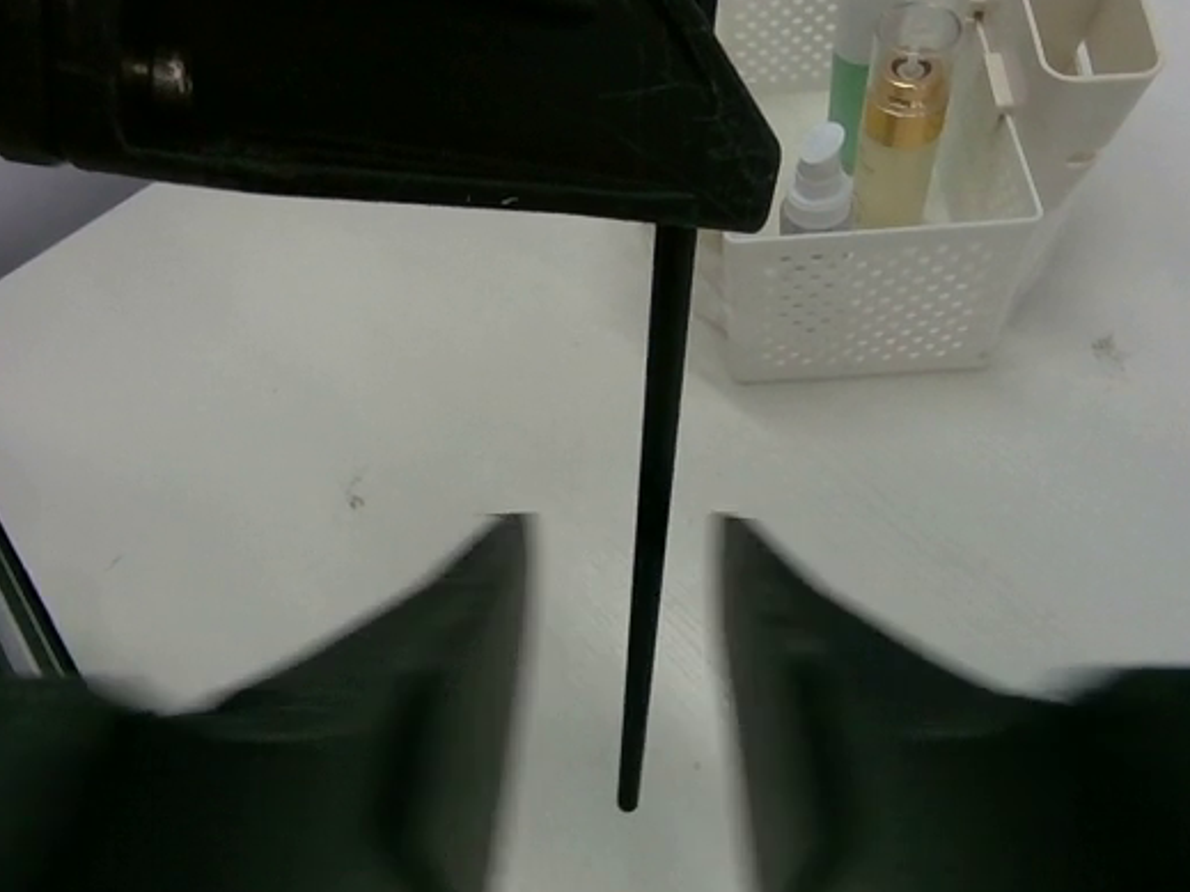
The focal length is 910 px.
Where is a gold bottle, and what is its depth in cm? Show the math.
Position in the image: (906, 108)
Endpoints: (866, 110), (943, 123)
Size in the image = sqrt((943 - 866)^2 + (123 - 110)^2) = 78 px
Real size: about 3.3 cm
Distance = focal length * real size / size in the image = 910 * 3.3 / 78 = 38.5 cm
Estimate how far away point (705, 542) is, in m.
0.390
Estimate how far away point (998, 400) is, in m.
0.408
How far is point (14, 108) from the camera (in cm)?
7.7
